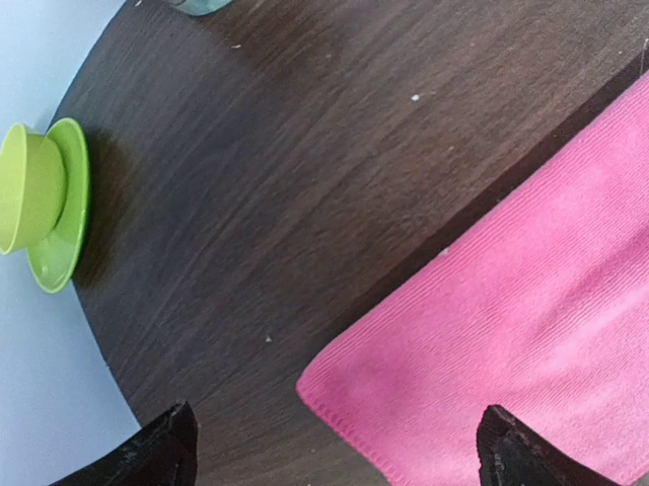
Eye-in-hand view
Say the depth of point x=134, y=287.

Its depth is about 8 inches.

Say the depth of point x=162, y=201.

Its depth is about 7 inches.

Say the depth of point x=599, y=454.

Its depth is about 4 inches.

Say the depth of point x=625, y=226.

Its depth is about 4 inches.

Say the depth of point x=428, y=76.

Its depth is about 5 inches.

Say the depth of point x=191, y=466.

Its depth is about 3 inches.

